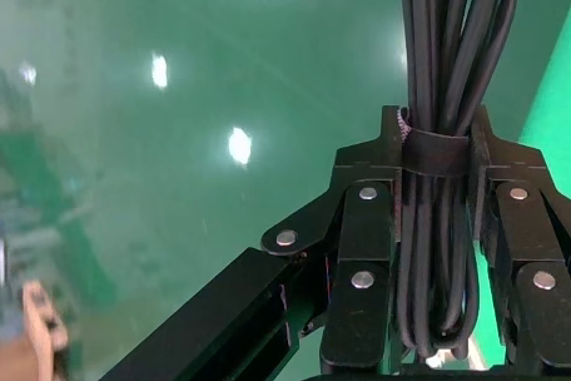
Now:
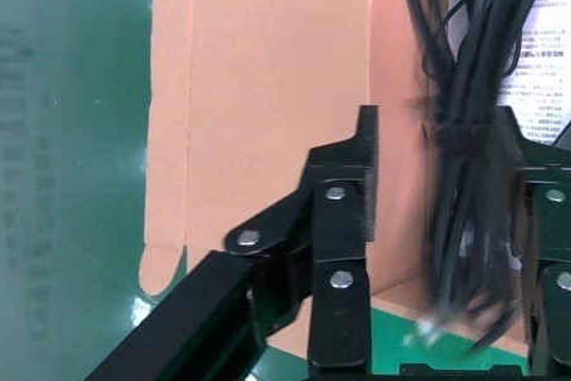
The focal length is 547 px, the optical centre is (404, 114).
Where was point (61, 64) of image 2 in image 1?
out of view
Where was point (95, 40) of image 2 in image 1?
out of view
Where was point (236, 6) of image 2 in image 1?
out of view
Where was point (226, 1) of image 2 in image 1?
out of view
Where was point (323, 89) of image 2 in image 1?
out of view
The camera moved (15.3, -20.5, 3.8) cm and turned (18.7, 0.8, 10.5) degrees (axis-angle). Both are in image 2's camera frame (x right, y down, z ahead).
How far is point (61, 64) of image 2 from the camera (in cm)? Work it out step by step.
In image 1: out of view, so can't triangulate
Depth by eye ~ 59.9 cm
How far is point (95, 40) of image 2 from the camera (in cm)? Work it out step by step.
In image 1: out of view, so can't triangulate
Depth by eye ~ 56.4 cm
